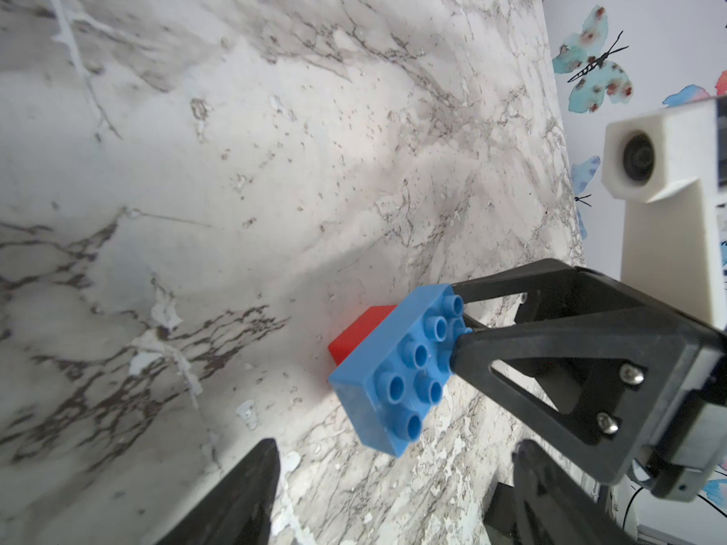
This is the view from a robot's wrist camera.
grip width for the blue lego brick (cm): 3
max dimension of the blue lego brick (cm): 6
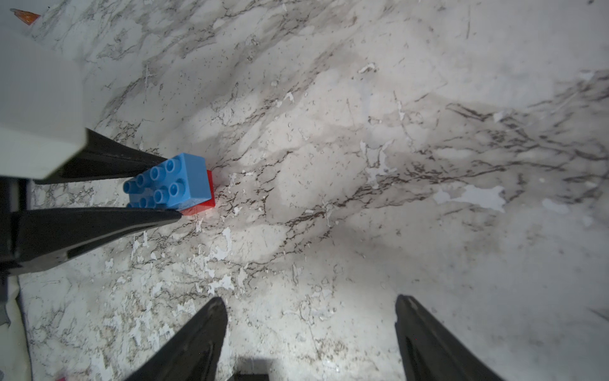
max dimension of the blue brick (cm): 7
